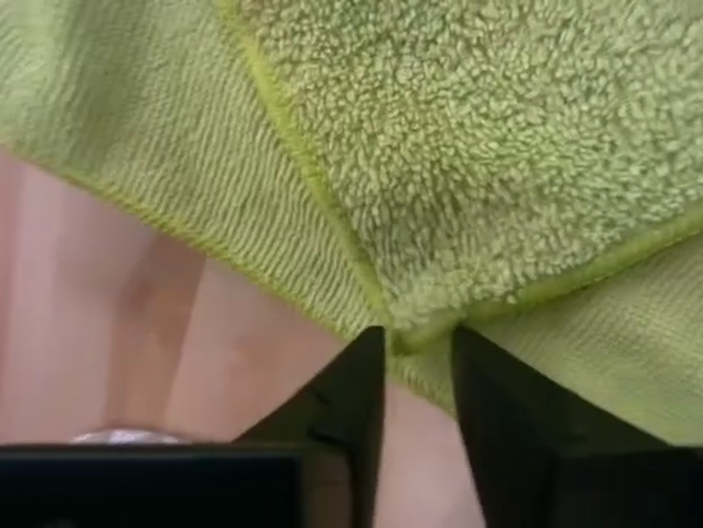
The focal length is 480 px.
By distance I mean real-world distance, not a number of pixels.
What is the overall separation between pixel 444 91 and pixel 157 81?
0.07m

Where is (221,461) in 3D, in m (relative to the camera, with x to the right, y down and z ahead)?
(-0.009, 0.014, 0.034)

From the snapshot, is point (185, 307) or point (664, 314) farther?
point (185, 307)

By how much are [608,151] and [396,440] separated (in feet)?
0.30

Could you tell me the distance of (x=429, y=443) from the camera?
0.419 feet

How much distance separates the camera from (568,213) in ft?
0.32

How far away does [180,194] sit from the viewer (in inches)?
4.72

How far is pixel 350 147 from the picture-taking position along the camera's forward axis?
0.11 m

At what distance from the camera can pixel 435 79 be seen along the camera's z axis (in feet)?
0.33

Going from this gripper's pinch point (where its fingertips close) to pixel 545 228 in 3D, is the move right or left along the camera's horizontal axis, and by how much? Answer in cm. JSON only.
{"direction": "right", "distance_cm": 2.4}

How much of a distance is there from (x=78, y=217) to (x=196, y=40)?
6.3 centimetres

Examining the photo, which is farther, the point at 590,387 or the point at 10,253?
the point at 10,253

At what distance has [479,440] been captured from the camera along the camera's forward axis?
0.272ft

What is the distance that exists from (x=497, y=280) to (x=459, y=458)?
0.06m

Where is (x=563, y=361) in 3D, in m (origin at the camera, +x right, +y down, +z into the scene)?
(0.049, 0.023, 0.107)

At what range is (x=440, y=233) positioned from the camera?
105mm

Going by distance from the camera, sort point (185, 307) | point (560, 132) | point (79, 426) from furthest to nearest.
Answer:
1. point (79, 426)
2. point (185, 307)
3. point (560, 132)

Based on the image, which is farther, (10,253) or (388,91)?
(10,253)

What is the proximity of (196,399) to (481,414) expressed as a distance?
0.312 ft

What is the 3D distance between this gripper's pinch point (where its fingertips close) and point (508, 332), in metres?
0.02

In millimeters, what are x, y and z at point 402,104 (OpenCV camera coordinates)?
(11, -34, 102)

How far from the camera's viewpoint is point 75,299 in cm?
14.7

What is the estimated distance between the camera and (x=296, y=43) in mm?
105

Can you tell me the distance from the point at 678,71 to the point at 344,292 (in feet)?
0.28

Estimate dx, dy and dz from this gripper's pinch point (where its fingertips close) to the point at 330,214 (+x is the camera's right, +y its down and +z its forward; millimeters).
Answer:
(-22, -32, 3)

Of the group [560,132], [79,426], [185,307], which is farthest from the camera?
[79,426]

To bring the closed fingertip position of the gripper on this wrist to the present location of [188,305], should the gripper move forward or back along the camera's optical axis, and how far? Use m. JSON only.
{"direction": "forward", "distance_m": 0.028}
